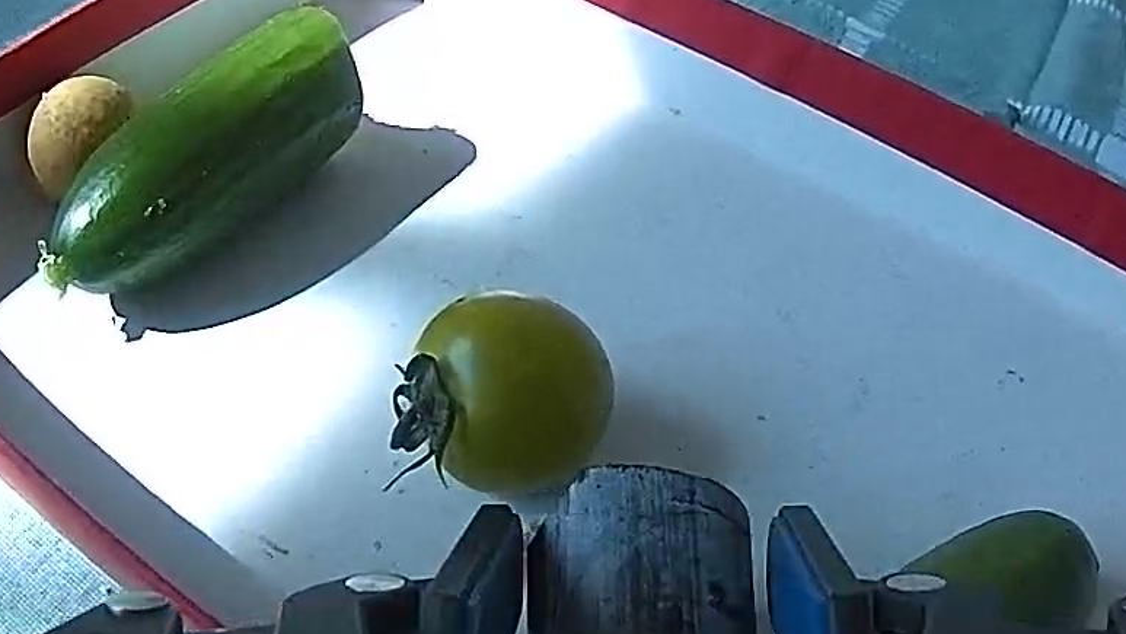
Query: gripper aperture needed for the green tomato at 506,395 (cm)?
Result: ~3.3cm
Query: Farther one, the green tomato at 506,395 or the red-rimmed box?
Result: the red-rimmed box
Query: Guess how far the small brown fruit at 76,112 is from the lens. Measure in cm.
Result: ~20.3cm
